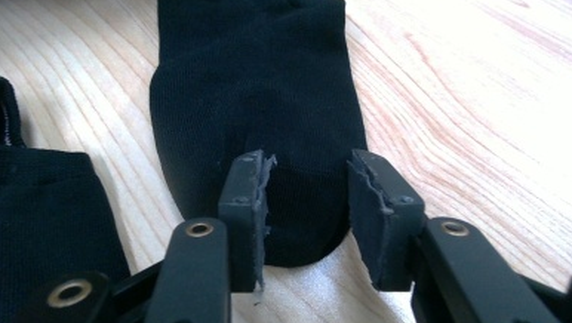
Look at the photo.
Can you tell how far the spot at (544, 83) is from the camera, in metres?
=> 0.135m.
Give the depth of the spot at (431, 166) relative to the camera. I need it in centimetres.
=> 11.9cm.
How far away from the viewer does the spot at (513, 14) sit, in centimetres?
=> 15.4cm.
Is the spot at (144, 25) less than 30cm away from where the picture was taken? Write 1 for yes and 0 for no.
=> 1
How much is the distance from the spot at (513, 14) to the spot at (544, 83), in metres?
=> 0.042m.
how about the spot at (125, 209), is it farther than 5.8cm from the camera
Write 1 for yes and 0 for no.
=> 1
